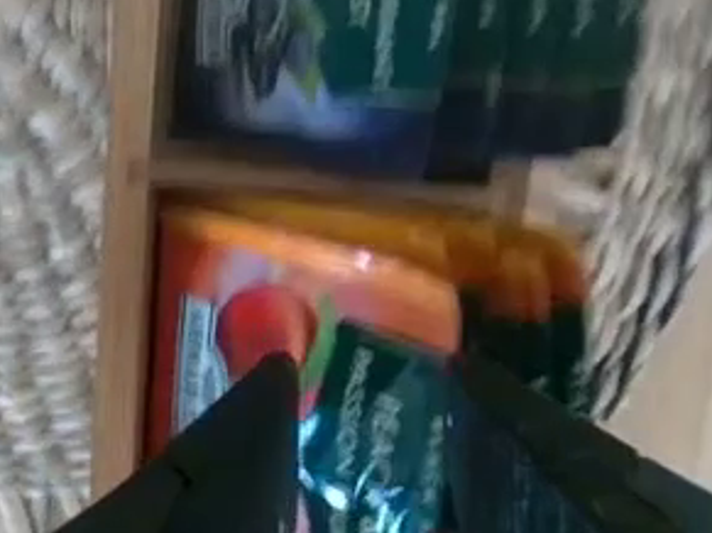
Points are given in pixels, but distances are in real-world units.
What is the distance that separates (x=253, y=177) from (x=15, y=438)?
0.330ft

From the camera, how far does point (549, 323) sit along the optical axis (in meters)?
0.125

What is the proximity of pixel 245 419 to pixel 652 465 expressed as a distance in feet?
0.130

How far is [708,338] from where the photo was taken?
0.220 m

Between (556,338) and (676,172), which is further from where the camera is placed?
(676,172)

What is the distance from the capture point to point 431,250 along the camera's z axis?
0.409ft

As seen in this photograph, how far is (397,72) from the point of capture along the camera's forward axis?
0.134m

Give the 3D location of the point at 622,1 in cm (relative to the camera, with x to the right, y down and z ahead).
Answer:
(4.1, -4.1, 12.7)

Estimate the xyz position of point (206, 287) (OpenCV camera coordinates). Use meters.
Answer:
(-0.027, 0.004, 0.141)

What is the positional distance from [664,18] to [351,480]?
147 millimetres

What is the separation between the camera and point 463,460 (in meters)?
0.096

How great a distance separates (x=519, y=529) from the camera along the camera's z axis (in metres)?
0.081

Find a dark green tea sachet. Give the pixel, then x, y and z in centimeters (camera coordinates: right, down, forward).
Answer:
[365,482], at (0.1, 3.4, 12.4)

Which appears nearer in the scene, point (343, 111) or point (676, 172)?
point (343, 111)

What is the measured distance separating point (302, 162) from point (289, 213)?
0.038 ft

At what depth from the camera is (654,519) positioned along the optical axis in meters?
0.066

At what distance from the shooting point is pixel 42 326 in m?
0.189

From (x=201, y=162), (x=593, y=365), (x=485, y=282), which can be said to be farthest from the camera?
(x=593, y=365)
